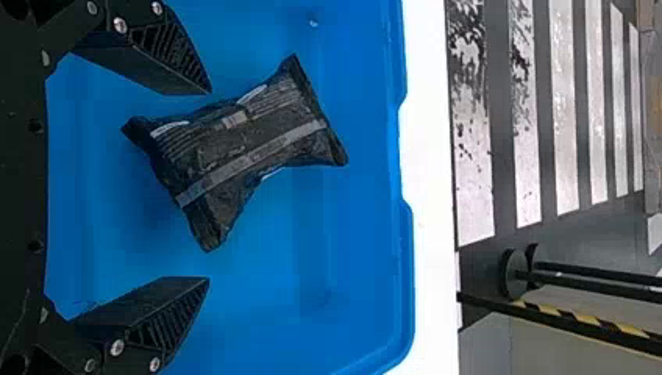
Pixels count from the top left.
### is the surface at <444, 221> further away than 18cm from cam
Yes.

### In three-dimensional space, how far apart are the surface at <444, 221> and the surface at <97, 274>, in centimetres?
Approx. 35cm.

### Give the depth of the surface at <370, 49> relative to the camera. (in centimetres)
Approx. 27cm.

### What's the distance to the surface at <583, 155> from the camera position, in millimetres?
Approx. 3144mm.

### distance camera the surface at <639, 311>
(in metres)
Approx. 1.91m.

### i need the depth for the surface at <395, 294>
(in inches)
Approx. 10in.

